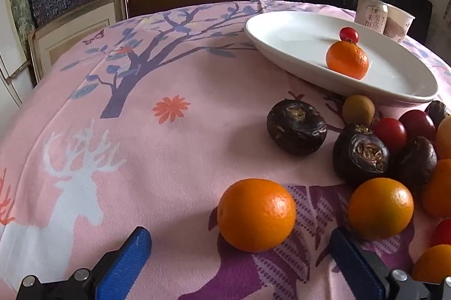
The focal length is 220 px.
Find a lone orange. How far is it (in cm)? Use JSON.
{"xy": [257, 214], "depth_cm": 8.9}
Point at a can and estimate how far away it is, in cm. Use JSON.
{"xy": [370, 18], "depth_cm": 28.0}
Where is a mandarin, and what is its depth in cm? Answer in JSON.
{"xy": [347, 60], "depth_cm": 16.8}
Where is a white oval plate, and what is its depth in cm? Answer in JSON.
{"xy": [278, 31], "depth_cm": 25.5}
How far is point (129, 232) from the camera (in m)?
0.113
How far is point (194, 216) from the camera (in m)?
0.120
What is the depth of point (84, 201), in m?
0.122
